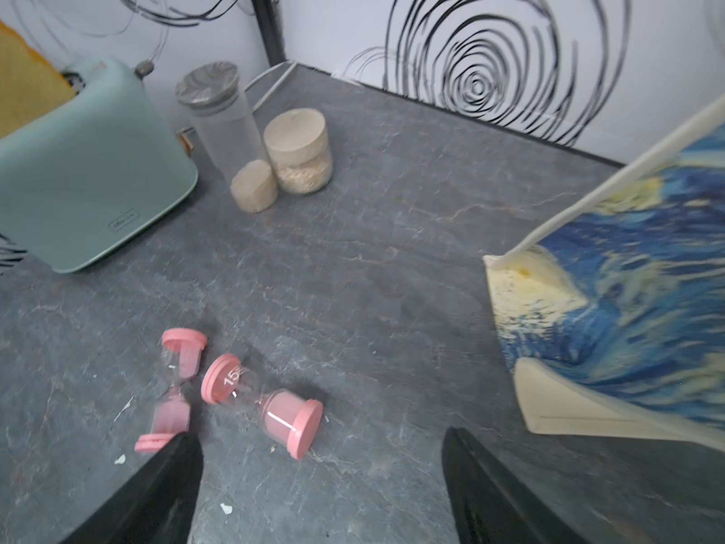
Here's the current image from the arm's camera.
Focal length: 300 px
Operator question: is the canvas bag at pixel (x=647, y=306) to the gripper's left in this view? No.
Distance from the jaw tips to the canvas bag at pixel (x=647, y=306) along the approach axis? 9.1 cm.
